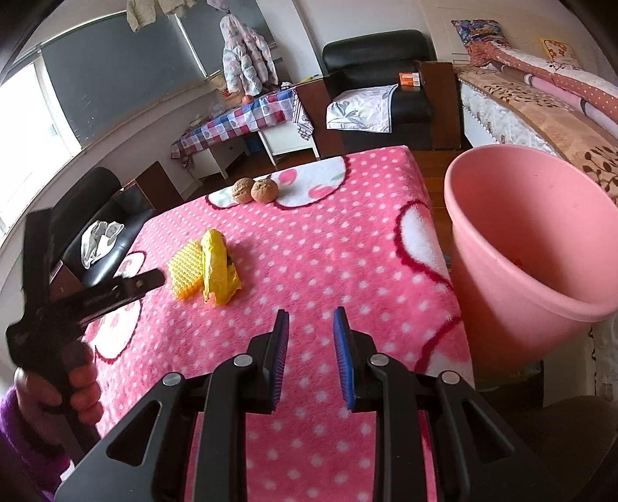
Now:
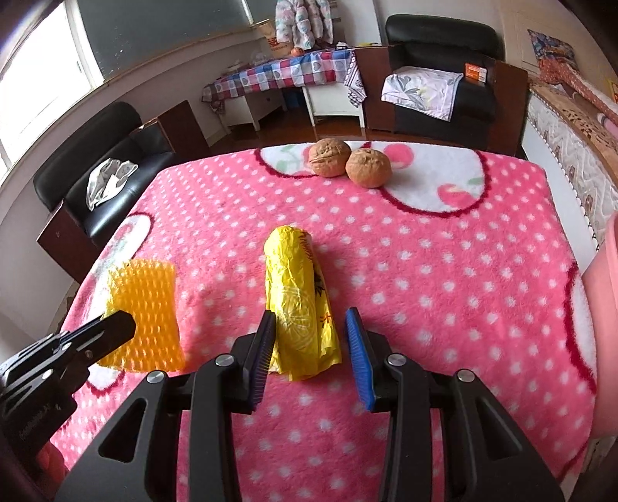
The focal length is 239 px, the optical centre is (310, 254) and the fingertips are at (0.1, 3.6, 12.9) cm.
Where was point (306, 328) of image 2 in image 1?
[222, 284]
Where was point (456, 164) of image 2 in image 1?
[325, 170]
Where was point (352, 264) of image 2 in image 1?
[251, 245]
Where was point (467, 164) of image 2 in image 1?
[334, 167]
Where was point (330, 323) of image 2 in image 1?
[235, 276]
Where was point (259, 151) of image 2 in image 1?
[208, 196]
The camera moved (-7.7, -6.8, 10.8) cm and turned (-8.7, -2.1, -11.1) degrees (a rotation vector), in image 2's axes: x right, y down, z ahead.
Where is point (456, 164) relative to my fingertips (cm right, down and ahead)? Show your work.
Same point in image 1: (325, 170)
Lens distortion: too large to triangulate
Depth by eye ≈ 17.8 cm
Right of the camera ≈ 13.4 cm
Down from the camera ≈ -8.3 cm
Offset = (right, down, depth) − fingertips = (13.4, -8.3, 17.8) − (0.1, 3.6, 12.9) = (13.3, -11.9, 4.9) cm
Would closing now pinch that exact spot? no
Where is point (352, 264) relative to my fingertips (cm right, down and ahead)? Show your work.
Same point in image 1: (251, 245)
Lens distortion: small
With the camera's turn undone = (251, 245) rotated by (8.7, 2.1, 11.1) degrees = (265, 198)
Parallax in x = 265 − 352 = -87 px
Pixels from centre = 265 − 310 = -45 px
Depth = (focal length × move right − pixels from centre × move ahead) / parallax = (239 × (-7.7) − (-45) × 10.8) / (-87) = (-1840.3 − (-486)) / (-87) = -1354.3 / (-87) = 15.6 cm
Right of the camera = (x − centre x) × depth / focal length = (352 − 310) × 15.6 / 239 = 2.7 cm
Down from the camera = (y − centre y) × depth / focal length = (264 − 254) × 15.6 / 239 = 0.7 cm
Offset = (right, down, depth) − fingertips = (2.7, 0.7, 15.6) − (0.1, 3.6, 12.9) = (2.6, -2.9, 2.7) cm
Would closing now pinch that exact spot? no
